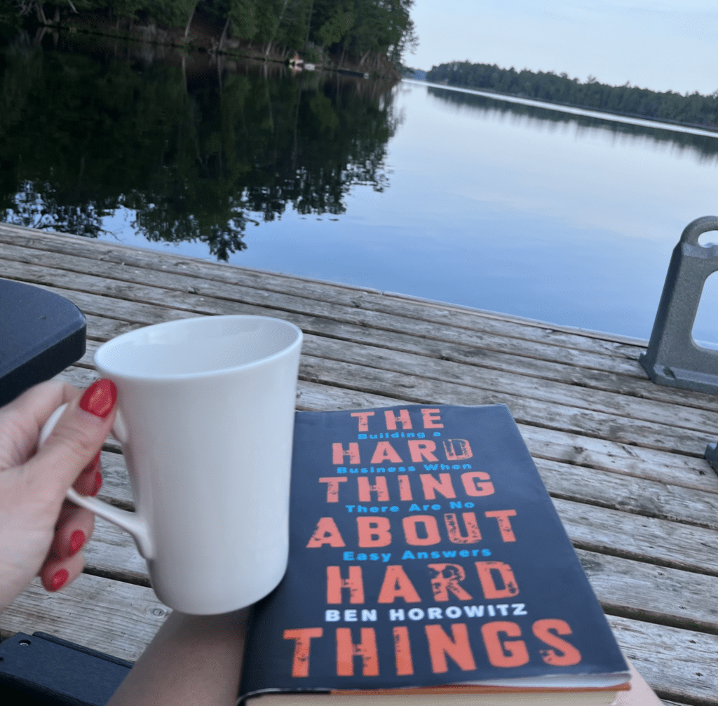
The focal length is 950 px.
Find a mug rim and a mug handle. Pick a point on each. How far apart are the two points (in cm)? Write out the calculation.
Mug rim: at (203, 373), depth ≈ 37.4 cm
Mug handle: at (103, 507), depth ≈ 40.4 cm
Difference in the image plane ≈ 7.4 cm
Depth difference = 40.4 − 37.4 = 3.0 cm
Total distance = √(difference in the image plane² + depth difference²) = √(7.4² + 3.0²) = 8.0 cm
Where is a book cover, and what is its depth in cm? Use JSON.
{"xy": [423, 563], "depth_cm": 46.6}
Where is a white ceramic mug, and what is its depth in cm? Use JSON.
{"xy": [205, 453], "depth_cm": 39.4}
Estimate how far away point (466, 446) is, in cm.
56.0
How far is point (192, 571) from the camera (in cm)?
42.0
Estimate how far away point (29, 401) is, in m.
0.45
